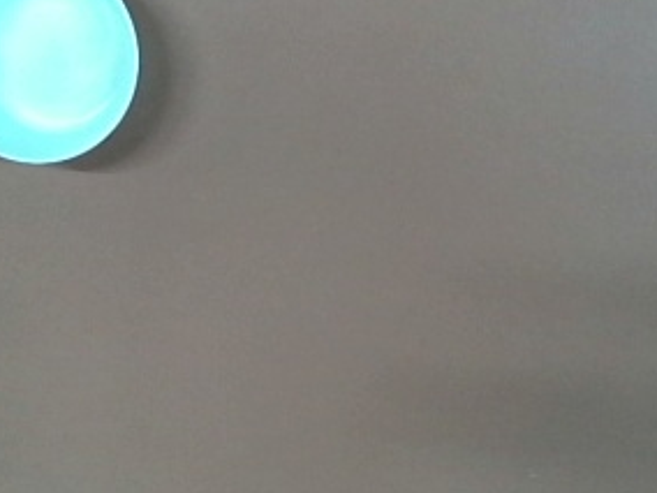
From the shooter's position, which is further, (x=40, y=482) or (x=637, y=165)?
(x=40, y=482)

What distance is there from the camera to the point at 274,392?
57.5 cm

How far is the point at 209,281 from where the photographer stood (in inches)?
21.95

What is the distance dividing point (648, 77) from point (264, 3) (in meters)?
0.229

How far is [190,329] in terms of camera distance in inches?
22.23

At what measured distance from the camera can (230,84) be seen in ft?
1.740

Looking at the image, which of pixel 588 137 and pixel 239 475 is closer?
pixel 588 137

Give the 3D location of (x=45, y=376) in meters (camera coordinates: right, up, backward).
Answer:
(-0.183, -0.084, -0.570)

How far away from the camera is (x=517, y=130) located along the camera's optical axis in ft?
1.769

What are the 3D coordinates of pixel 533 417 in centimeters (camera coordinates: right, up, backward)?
(12.8, -10.8, -58.0)

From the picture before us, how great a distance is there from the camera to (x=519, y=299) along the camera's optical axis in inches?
22.15

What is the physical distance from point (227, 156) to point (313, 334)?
12.4cm

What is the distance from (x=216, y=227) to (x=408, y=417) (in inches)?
6.77

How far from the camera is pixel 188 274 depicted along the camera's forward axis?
55.6 centimetres

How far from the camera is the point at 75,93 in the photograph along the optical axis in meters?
0.526

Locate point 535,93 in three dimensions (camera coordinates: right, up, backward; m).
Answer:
(0.121, 0.091, -0.534)

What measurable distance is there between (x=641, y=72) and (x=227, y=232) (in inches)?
10.37

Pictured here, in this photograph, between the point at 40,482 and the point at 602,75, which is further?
the point at 40,482

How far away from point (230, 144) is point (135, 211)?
0.072 metres

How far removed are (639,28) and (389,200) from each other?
0.576 ft

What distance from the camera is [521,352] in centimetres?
57.0
